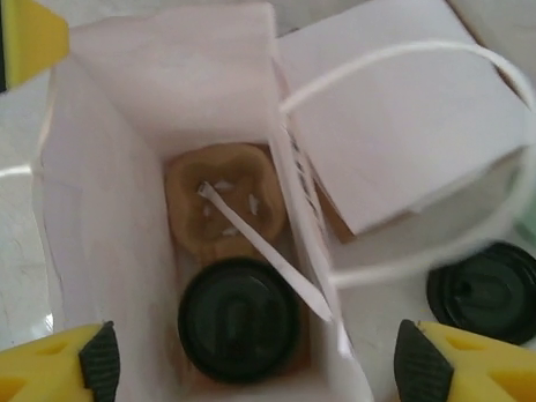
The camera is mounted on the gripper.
To back away from the paper bag @ (176, 81), should the gripper move toward the right or left side of the image? Answer: Right.
Mirror this picture across its horizontal midline: is the black lid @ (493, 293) now left or right of centre? Answer: Right.
Would the black lid have to move leftward in the picture to reach its centre? Answer: Yes.
